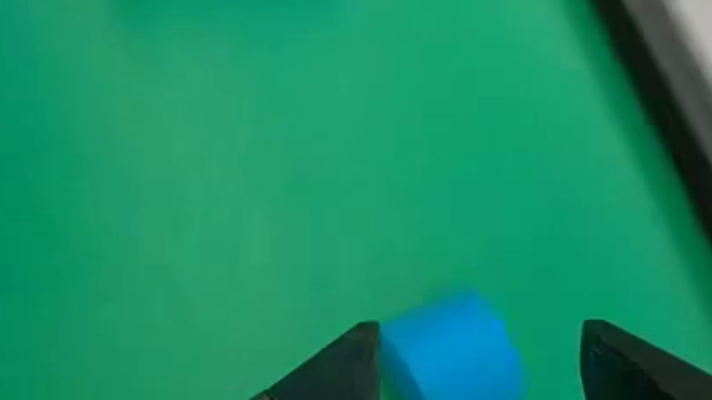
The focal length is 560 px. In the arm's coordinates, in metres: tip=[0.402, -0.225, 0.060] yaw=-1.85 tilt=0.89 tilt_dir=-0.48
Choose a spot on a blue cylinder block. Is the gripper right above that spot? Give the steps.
Blue cylinder block: at (454, 371)
Spot straight below the gripper: (427, 392)
Gap right in the picture: about 0.007 m
Gap up in the picture: about 0.006 m
Picture right, in the arm's axes = (cos(yaw), sin(yaw)) = (cos(-1.85), sin(-1.85)) = (-0.276, -0.961)
Picture up, in the arm's axes = (-sin(yaw), cos(yaw)) = (0.961, -0.276)
Move = gap right * picture right + gap up * picture up = 0.007 * (-0.276, -0.961) + 0.006 * (0.961, -0.276) = (0.004, -0.008) m
Goal = tip + move = (0.402, -0.225) + (0.004, -0.008) = (0.406, -0.233) m
Length of the move = sqrt(0.004^2 + (-0.008)^2) = 0.009 m
Lined up (within 0.02 m)? 0.009 < 0.02, so yes
